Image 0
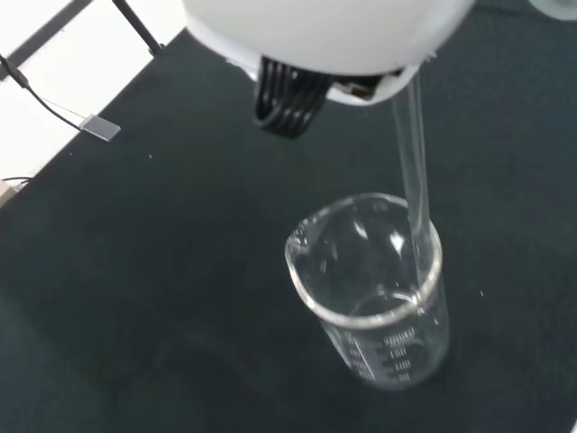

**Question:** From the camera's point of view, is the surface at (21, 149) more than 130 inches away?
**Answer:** nope

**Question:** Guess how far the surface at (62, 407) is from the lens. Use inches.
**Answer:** 14.3 inches

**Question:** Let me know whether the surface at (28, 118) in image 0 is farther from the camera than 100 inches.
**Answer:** nope

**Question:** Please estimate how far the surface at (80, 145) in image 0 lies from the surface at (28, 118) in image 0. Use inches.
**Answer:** 63.2 inches

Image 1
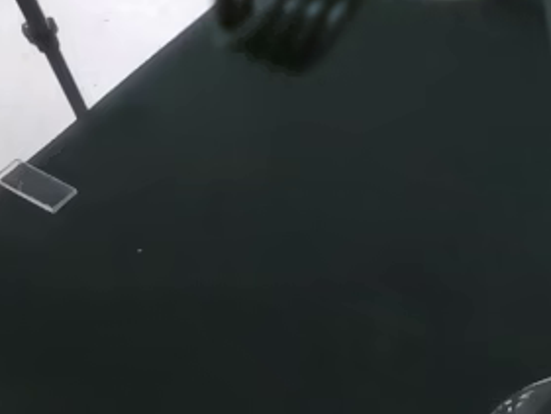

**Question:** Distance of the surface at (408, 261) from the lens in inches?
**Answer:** 21.4 inches

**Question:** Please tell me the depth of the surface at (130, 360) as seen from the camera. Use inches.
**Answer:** 20.8 inches

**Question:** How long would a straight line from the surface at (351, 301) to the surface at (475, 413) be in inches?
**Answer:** 3.2 inches

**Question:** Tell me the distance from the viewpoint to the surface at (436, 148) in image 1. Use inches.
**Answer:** 23.4 inches

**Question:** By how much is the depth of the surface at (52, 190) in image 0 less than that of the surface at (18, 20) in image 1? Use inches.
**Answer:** 61.1 inches

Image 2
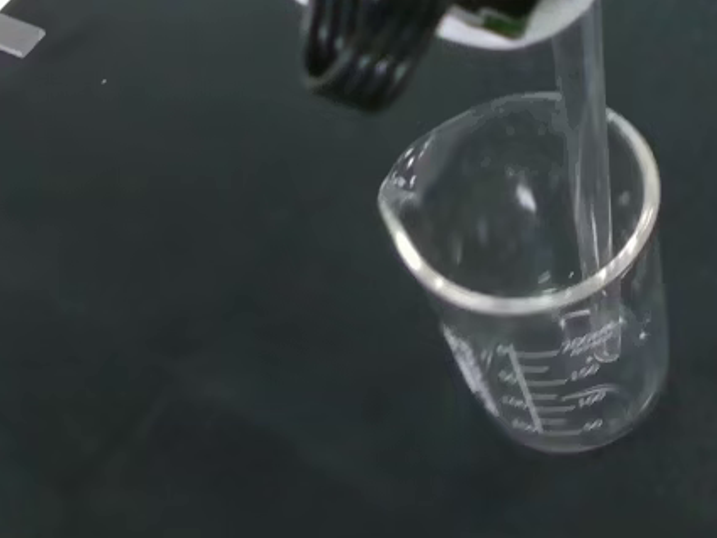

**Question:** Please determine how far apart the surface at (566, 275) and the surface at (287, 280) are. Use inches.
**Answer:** 4.5 inches

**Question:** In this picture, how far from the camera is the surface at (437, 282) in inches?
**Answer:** 10.1 inches

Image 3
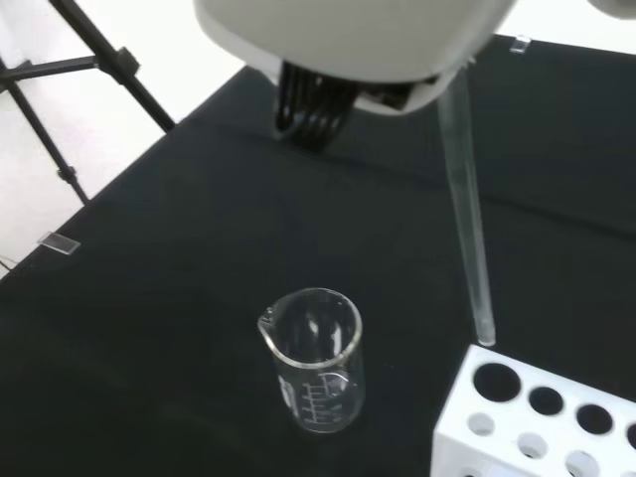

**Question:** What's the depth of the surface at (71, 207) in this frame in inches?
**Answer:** 73.8 inches

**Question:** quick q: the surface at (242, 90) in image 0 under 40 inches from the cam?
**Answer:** yep

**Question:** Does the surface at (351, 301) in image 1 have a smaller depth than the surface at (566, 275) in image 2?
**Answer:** nope

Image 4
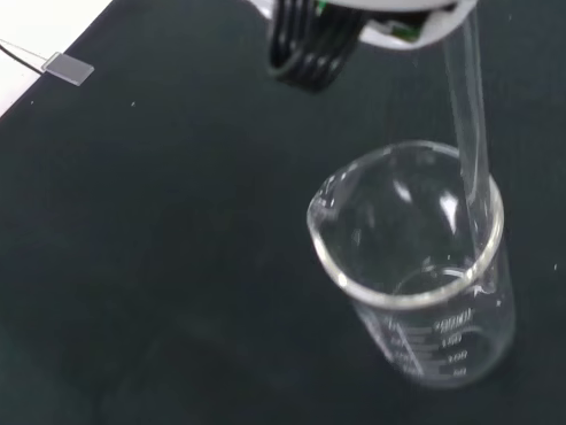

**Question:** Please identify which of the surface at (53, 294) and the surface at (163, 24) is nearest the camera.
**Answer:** the surface at (53, 294)

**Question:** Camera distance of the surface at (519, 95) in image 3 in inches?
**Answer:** 30.6 inches

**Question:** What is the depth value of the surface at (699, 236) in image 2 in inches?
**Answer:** 14.0 inches

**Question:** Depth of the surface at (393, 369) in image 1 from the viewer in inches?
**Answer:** 19.8 inches

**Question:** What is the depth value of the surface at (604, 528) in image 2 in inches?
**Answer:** 12.2 inches

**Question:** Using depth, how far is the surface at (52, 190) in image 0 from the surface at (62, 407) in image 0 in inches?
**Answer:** 8.1 inches

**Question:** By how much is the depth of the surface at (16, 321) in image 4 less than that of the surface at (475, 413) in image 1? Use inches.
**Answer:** 2.6 inches

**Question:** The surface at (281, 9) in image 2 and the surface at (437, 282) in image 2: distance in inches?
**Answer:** 10.4 inches

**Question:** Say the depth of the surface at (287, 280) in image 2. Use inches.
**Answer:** 15.5 inches

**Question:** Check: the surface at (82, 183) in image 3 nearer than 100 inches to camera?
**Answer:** yep

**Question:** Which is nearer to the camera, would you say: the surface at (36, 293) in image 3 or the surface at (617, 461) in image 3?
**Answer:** the surface at (617, 461) in image 3

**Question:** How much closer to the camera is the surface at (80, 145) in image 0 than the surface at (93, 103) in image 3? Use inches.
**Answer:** 67.8 inches

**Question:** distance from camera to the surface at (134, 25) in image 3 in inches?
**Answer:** 73.6 inches

